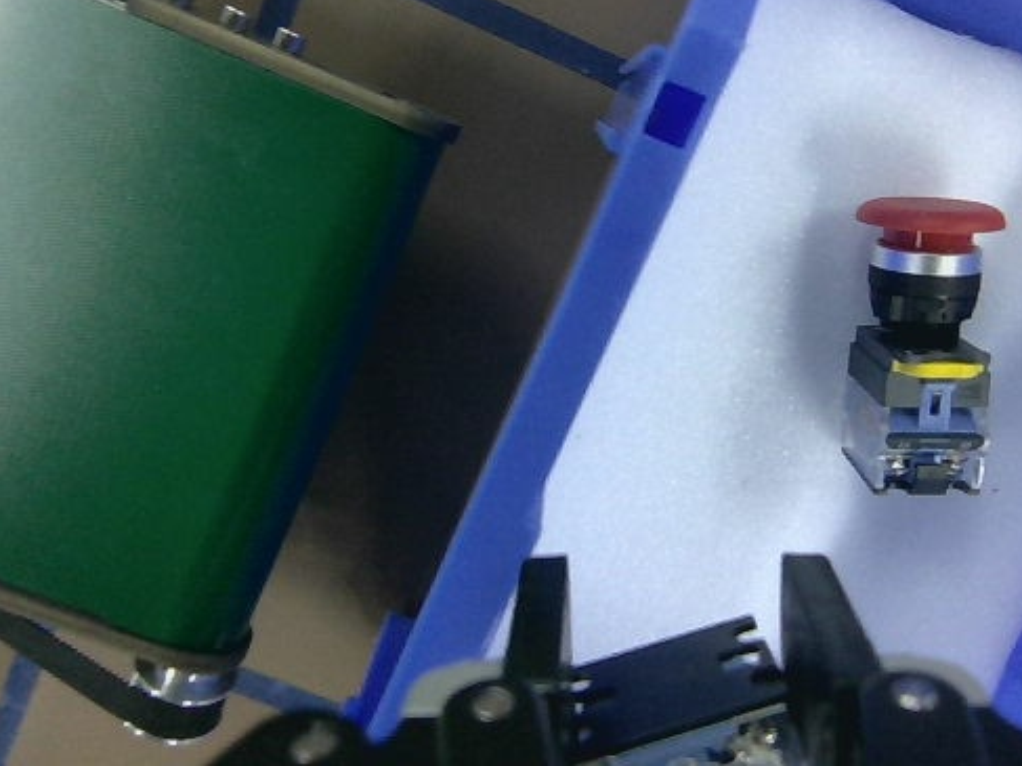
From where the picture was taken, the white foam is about 30.0 cm away.
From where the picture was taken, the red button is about 25.6 cm away.
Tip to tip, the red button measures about 3.5 cm.
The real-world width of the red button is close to 1.4 cm.
